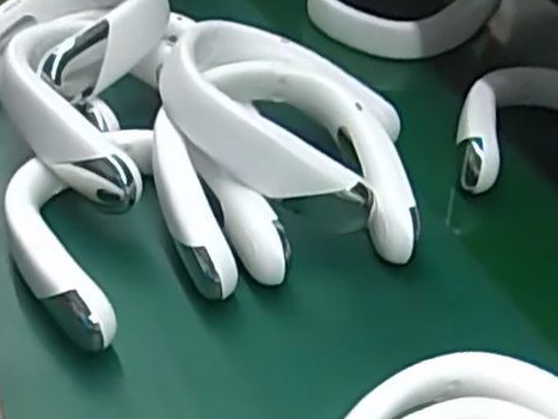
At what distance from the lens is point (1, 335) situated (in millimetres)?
578

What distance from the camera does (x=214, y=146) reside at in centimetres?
62.5

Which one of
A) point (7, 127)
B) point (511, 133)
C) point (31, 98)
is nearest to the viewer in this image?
point (31, 98)

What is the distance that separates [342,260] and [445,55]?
40.3 centimetres

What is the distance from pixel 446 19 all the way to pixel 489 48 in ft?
0.409

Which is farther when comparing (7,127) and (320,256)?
(7,127)

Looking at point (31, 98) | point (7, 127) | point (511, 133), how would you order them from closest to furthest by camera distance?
point (31, 98)
point (7, 127)
point (511, 133)

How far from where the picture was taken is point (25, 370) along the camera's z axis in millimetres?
542

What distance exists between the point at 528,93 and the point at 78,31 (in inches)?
18.53

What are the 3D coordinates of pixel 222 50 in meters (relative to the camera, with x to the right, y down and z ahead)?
(-0.050, -0.138, 0.716)

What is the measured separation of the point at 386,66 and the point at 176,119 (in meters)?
0.384

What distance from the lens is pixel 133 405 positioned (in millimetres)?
508

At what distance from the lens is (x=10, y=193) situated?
1.983 feet

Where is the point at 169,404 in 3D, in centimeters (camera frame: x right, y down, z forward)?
(-7.1, 12.6, 51.1)

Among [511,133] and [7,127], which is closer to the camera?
[7,127]

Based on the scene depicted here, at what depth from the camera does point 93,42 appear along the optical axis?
0.705 meters

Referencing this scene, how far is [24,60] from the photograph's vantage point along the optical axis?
65.3cm

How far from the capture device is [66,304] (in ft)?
1.784

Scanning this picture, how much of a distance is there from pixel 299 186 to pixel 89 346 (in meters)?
0.199

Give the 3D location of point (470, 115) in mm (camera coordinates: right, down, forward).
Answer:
(179, -87, 782)

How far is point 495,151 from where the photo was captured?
0.760 metres

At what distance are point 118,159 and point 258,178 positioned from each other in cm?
10.8
